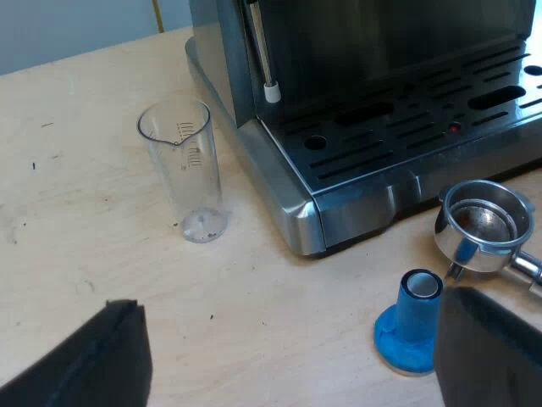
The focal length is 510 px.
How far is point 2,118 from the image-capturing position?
1.929 feet

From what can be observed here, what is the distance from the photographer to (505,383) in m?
0.089

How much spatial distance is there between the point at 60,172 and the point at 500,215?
40.4cm

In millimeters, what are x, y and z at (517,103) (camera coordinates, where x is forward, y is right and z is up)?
(442, 204, 97)

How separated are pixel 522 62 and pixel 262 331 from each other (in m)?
0.348

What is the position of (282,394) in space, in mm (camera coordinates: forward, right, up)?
(340, 3, -118)

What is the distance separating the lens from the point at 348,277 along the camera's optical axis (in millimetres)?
400

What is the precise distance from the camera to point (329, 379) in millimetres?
345

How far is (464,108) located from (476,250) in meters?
0.158

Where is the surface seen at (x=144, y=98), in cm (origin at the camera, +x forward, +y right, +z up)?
(59.4, -15.4, 13.5)

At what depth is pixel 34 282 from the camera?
16.57 inches

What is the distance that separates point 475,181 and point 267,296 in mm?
174

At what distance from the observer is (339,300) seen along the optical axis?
15.22 inches

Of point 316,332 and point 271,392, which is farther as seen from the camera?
point 316,332

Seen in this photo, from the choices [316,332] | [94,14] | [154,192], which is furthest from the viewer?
[94,14]

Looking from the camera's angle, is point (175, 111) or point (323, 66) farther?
point (323, 66)

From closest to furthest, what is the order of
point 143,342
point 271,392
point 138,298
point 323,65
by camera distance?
point 143,342, point 271,392, point 138,298, point 323,65

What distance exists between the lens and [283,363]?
355 millimetres

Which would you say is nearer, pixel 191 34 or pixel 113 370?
pixel 113 370

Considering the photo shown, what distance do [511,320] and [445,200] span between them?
0.887ft

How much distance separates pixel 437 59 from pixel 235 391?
0.356 meters

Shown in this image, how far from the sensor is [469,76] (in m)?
0.476

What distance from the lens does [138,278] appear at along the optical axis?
16.33 inches
